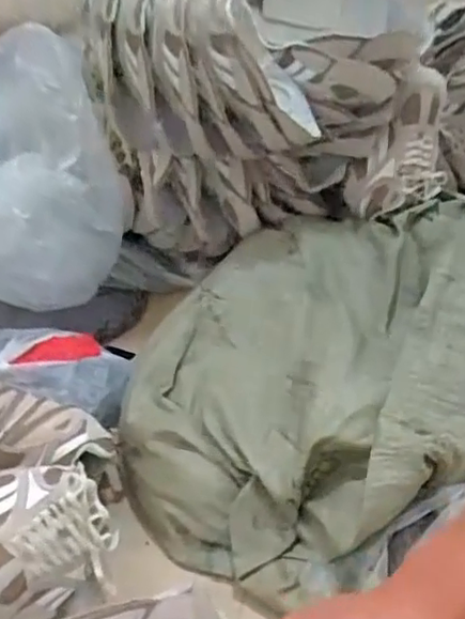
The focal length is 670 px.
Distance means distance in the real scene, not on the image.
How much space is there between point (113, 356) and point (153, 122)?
1.182 feet

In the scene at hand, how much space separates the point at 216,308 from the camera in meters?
1.007

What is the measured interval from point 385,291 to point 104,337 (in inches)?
18.47

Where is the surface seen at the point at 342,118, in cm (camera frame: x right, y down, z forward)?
(17.5, -29.5, 107.7)

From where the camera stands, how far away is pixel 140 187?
3.813 feet

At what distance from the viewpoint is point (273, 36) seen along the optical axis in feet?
3.534

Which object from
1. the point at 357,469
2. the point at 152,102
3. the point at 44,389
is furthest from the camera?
the point at 152,102

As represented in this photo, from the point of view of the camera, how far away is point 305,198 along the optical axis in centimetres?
115.0

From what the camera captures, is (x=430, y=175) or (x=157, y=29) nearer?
(x=157, y=29)

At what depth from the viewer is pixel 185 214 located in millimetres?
1179

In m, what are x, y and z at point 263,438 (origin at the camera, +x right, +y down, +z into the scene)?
(0.039, 0.159, 0.817)

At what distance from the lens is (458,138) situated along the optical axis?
1.291m

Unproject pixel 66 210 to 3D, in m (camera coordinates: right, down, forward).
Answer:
(-0.244, -0.145, 1.076)

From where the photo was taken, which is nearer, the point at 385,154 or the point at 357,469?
the point at 357,469

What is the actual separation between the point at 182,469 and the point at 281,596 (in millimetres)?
197

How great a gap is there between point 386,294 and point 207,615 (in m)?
0.520

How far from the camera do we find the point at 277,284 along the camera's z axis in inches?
39.29

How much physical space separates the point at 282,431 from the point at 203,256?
49.3cm

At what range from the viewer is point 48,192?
3.508 feet

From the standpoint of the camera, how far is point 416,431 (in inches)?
30.15

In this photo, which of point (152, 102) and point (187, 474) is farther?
point (152, 102)

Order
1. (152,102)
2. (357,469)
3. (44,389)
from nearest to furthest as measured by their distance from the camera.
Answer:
(357,469)
(44,389)
(152,102)

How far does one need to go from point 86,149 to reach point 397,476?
74.2 cm
